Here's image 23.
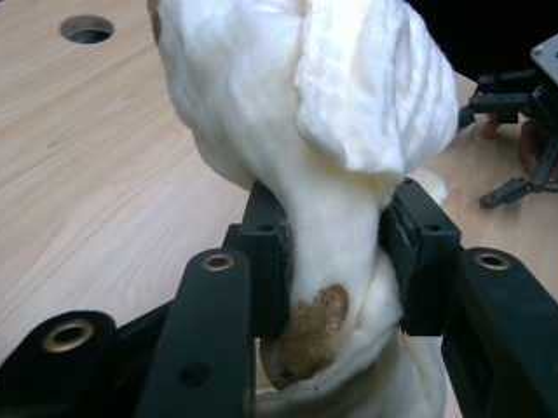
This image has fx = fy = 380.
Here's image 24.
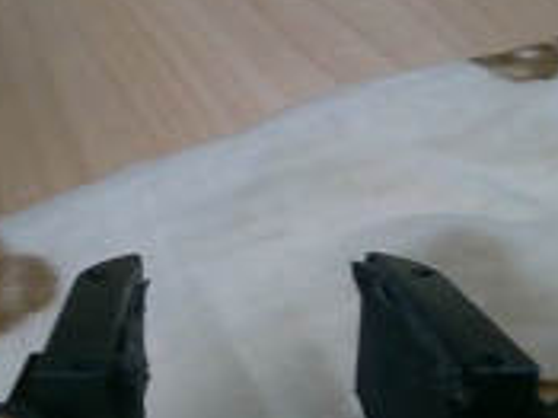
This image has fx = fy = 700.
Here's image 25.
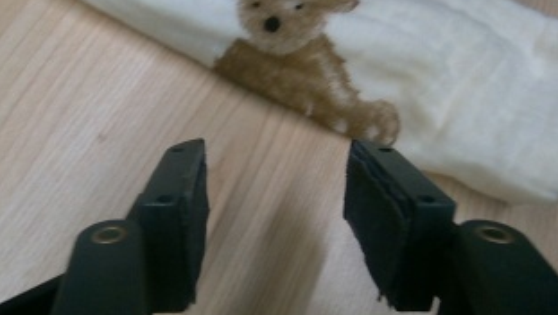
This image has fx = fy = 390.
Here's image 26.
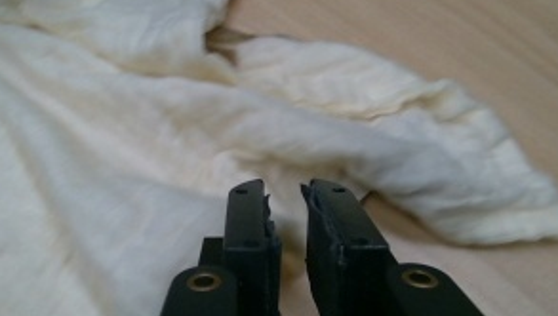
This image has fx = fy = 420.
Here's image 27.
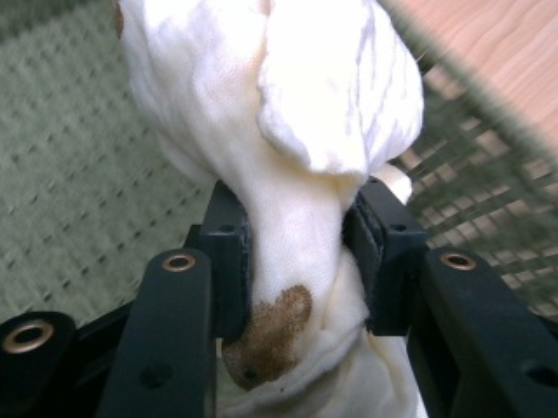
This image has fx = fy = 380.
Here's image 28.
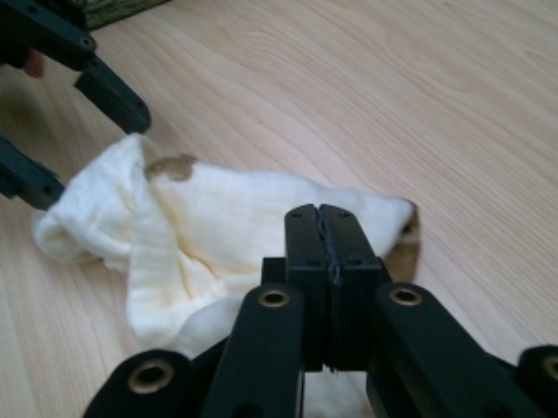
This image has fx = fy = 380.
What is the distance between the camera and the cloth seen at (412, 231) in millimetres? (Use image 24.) roughly 135 mm
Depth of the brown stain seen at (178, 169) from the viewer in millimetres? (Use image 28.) roughly 152 mm
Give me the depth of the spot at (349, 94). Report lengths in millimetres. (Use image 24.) roughly 164 mm
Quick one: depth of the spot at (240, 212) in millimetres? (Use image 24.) roughly 145 mm
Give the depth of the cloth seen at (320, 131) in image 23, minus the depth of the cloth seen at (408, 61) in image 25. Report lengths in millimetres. -43 mm
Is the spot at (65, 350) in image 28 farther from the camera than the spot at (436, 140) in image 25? yep
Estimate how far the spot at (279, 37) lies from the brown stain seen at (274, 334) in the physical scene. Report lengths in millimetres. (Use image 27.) roughly 65 mm
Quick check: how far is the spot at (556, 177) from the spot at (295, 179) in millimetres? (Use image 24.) roughly 55 mm
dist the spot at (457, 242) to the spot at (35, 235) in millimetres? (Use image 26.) roughly 145 mm
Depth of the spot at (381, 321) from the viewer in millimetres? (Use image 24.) roughly 89 mm
